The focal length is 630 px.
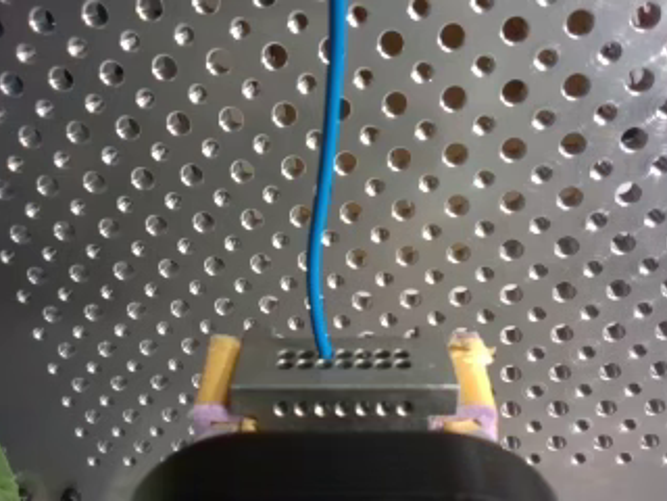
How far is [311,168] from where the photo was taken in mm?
236

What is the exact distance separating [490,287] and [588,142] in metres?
0.07

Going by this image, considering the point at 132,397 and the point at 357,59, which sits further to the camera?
the point at 132,397

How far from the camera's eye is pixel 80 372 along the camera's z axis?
29.7cm

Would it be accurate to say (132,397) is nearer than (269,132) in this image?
No

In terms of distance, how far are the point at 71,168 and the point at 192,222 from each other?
5.0cm

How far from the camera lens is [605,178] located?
225 millimetres

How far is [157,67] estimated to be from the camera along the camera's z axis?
22.7 cm

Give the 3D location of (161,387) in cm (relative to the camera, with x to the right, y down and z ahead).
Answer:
(-8.1, 6.5, 29.6)

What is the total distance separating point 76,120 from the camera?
23.8 cm

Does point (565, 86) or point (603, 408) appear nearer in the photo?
point (565, 86)

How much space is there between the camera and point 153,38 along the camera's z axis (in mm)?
221

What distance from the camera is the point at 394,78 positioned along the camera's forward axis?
0.22 metres

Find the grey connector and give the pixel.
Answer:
(344, 385)

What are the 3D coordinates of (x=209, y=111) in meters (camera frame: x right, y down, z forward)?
(-0.045, -0.050, 0.231)

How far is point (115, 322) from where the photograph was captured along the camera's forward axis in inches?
11.04

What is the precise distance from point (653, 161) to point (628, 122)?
0.02 m

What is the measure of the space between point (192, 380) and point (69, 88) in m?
0.14
